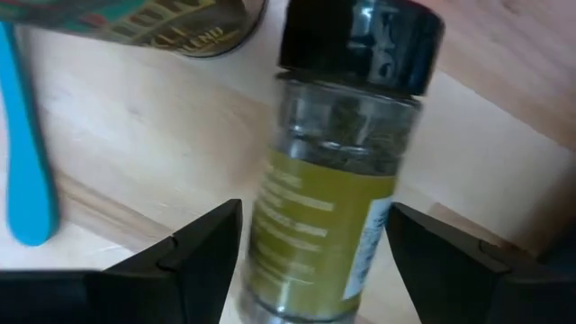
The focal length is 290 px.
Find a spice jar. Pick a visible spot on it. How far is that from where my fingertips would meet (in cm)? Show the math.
Where the fingertips would meet: at (317, 213), depth ~ 10.9 cm
Spice jar: at (361, 44), depth ~ 7.0 cm
Forward = object depth - fingertip depth = 7.0 - 10.9 = -3.9 cm
Right of the fingertips ~ 0.7 cm
Down from the fingertips ~ -4.7 cm
Total distance = sqrt(forward**2 + right**2 + down**2) = sqrt((-3.9)**2 + 0.7**2 + (-4.7)**2) = 6.1 cm
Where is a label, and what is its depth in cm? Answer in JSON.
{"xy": [320, 205], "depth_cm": 8.0}
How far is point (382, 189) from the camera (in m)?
0.084
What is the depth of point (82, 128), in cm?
11.9
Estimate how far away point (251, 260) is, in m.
0.094
